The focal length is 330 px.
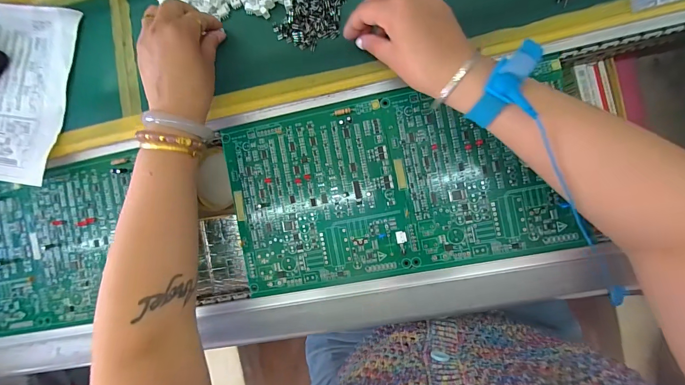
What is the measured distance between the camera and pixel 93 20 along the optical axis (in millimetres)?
377

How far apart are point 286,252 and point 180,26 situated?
0.776ft

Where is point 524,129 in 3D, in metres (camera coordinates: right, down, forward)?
(0.137, -0.047, 0.249)

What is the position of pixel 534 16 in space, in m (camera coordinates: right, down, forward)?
(0.187, -0.171, 0.321)

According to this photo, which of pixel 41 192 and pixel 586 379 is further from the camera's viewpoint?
pixel 41 192

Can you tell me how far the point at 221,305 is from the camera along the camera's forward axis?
370 millimetres

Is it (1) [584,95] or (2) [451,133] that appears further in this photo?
(1) [584,95]

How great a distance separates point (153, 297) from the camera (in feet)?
0.91

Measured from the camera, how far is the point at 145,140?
28.8cm

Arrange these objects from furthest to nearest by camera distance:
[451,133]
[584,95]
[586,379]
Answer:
[584,95]
[451,133]
[586,379]

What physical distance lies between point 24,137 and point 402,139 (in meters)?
0.43

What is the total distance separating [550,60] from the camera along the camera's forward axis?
32.8 centimetres

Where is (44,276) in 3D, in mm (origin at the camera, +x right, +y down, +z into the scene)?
(-361, 102, 400)

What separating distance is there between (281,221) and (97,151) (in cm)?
22.9

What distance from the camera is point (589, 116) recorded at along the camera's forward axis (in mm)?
244

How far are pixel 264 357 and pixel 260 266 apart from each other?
42.5 cm

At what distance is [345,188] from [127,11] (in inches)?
12.52

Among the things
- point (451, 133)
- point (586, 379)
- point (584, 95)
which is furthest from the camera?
point (584, 95)

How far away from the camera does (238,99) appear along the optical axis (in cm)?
35.2

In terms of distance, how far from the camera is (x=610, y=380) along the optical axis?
23.5 centimetres

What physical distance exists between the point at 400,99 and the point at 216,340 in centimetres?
32.6

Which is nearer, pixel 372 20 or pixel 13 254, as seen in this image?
pixel 372 20

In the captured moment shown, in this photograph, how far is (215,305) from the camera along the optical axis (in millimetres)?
370
